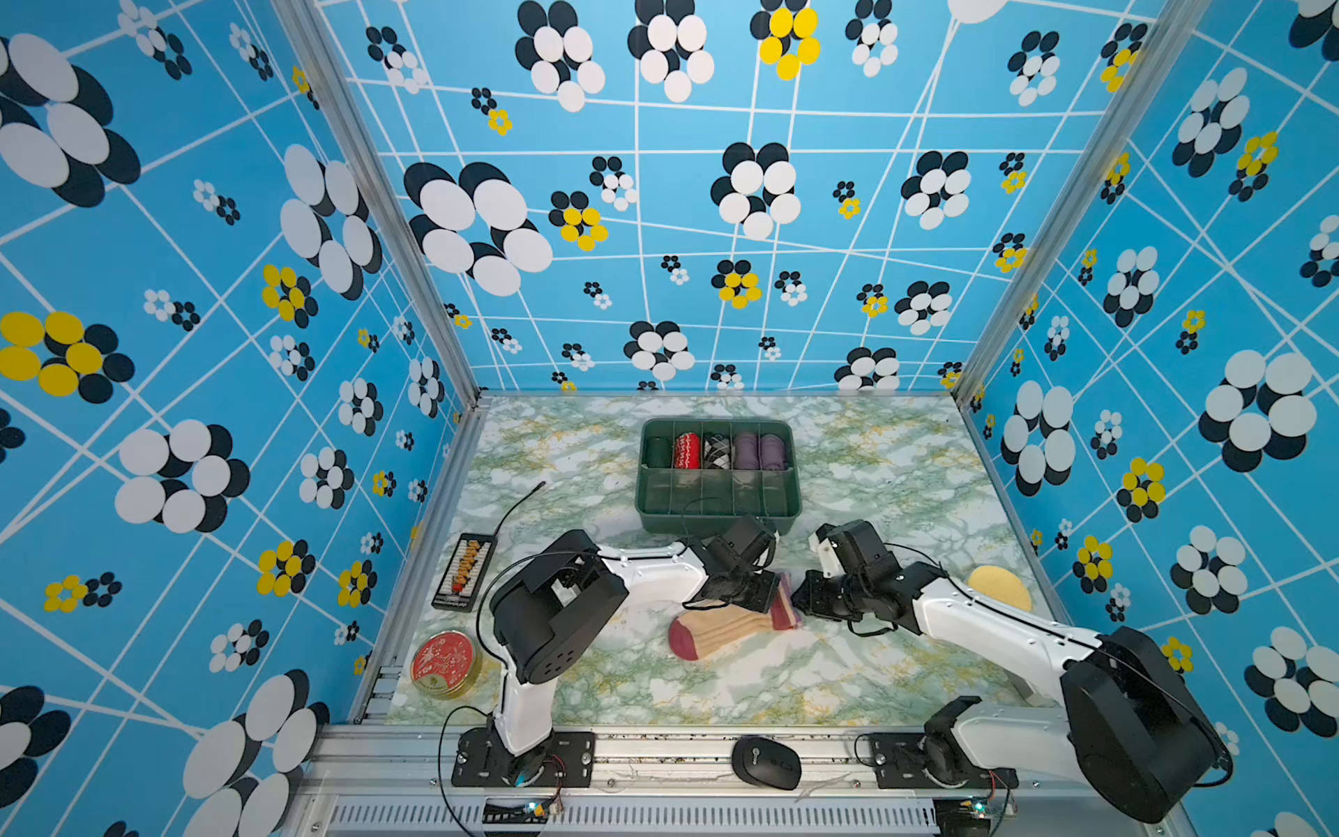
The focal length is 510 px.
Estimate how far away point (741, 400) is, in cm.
121.7
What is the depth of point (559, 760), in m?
0.74
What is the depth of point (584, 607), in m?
0.49
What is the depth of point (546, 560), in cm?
51.9
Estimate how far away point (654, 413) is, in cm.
119.0
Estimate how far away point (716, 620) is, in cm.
87.3
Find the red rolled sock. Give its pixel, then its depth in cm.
(688, 446), 105.4 cm
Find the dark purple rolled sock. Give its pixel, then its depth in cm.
(773, 448), 104.2 cm
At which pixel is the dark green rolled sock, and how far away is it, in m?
(658, 448), 1.057 m
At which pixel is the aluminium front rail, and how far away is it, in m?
(643, 778), 0.737 m
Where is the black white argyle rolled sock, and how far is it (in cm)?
(715, 447), 104.0 cm
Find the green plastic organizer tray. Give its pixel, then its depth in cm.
(747, 501), 104.4 cm
